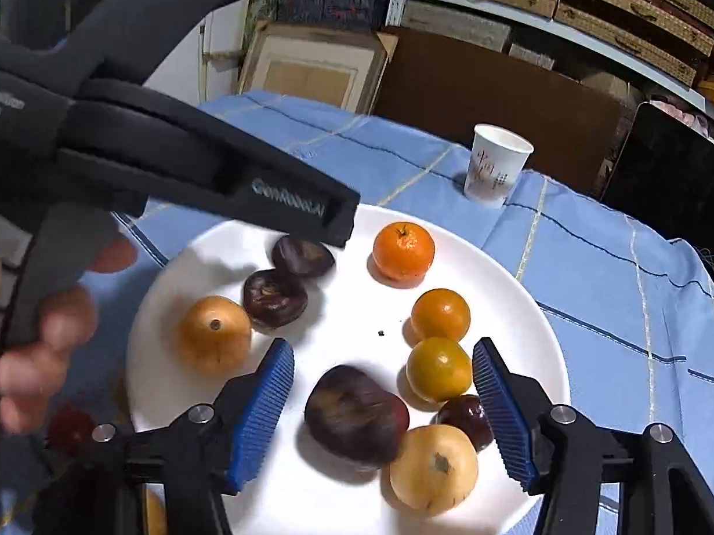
1. I'm about to grab the paper cup. How wide is it? [metres]
0.060 meters
2. Roughly how far is the paper cup at pixel (496,171) from the white plate at pixel (510,287) in the actual scene? [metres]
0.178 meters
3. I want to know how far the yellow-orange fruit at pixel (434,467) is from the camera. [metres]
0.133 meters
4. Based on this photo, what's the distance between the large dark purple fruit at pixel (355,414) and the yellow-orange fruit at pixel (434,467)? [metres]
0.042 meters
5. Depth reading at the paper cup? [metres]
0.380 meters
